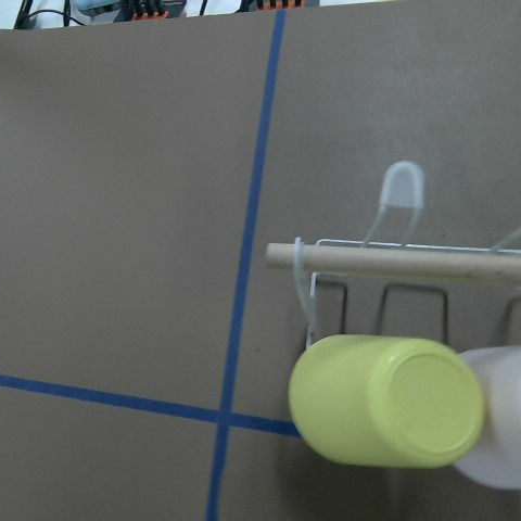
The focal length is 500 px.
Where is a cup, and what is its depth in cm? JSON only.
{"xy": [378, 401], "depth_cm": 22.1}
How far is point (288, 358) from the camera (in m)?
0.398
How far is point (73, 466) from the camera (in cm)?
42.0
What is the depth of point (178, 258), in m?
0.453
